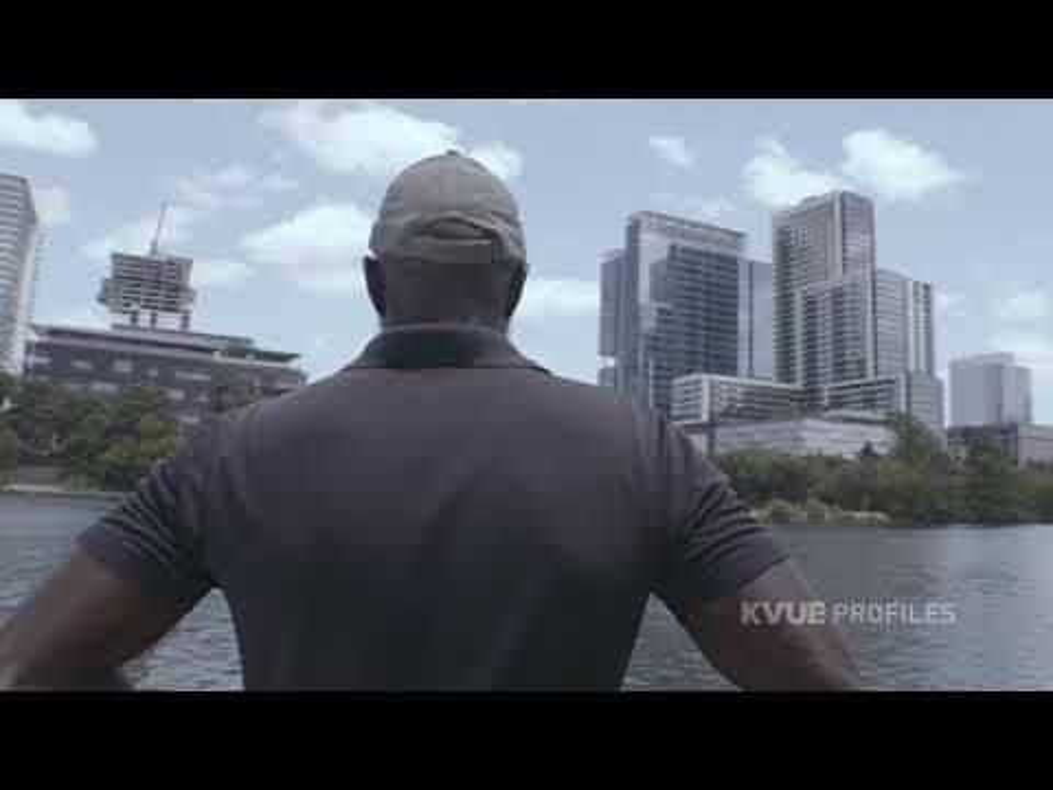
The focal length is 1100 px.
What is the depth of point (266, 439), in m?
1.319
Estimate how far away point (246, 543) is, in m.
1.298
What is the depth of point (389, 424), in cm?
129.2
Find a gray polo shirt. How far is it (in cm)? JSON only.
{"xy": [435, 523], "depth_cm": 126.1}
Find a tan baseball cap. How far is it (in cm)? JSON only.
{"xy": [448, 216], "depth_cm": 136.9}
